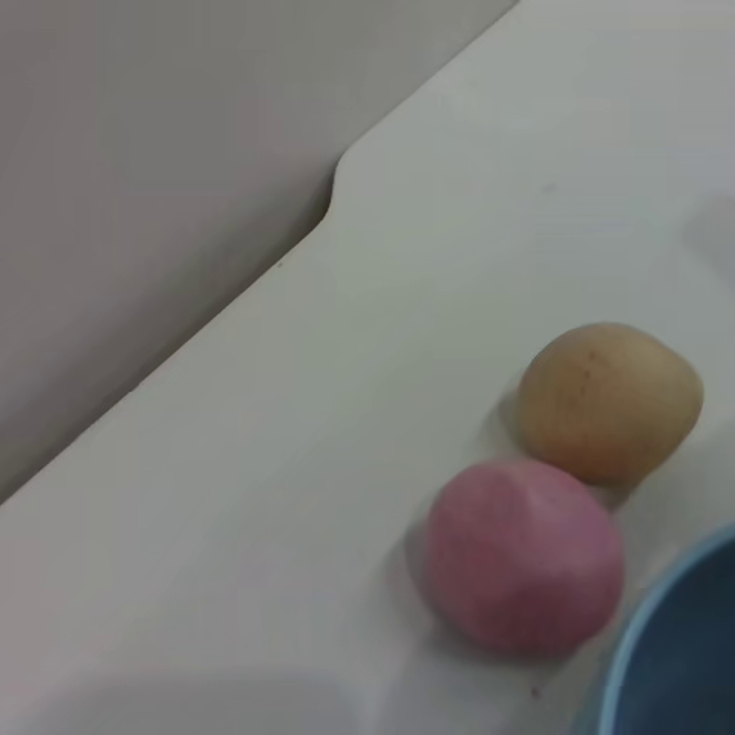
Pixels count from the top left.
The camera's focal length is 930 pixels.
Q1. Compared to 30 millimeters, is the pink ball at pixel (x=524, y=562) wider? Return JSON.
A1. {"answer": true}

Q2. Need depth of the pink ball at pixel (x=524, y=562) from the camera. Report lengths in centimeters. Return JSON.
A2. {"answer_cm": 28.5}

